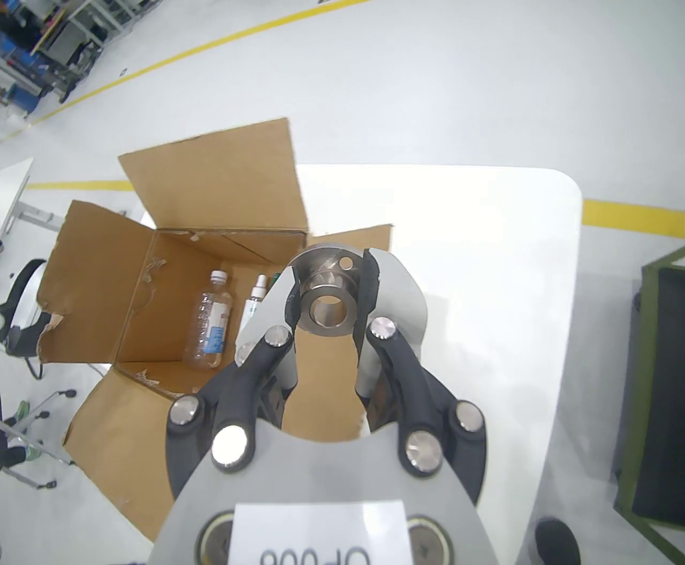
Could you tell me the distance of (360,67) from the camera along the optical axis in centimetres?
138.2

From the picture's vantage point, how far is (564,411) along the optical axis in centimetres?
71.6

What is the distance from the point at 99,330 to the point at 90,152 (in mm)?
3407

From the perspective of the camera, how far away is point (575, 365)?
732mm

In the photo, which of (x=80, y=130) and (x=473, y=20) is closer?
(x=473, y=20)

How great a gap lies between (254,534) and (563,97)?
151.5 centimetres

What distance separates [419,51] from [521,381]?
162.0 centimetres

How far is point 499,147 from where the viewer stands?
3.220 ft

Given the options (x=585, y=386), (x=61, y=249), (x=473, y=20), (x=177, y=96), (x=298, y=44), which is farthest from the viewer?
(x=177, y=96)

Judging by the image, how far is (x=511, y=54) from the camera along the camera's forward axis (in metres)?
1.054

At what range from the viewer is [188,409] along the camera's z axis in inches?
2.71

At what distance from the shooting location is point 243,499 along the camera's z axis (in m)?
0.050

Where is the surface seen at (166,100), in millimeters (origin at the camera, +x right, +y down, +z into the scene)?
(-1438, -1547, 2184)

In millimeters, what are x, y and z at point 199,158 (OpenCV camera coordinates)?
(-158, -142, 310)

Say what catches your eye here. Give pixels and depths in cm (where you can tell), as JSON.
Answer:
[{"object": "box", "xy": [213, 176], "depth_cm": 31.8}, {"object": "dark green cart", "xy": [660, 375]}, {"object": "metal flanged bushing", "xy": [325, 300]}]

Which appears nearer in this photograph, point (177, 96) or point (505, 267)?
point (505, 267)

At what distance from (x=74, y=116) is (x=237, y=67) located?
308.9cm

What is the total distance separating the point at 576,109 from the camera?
2.936ft
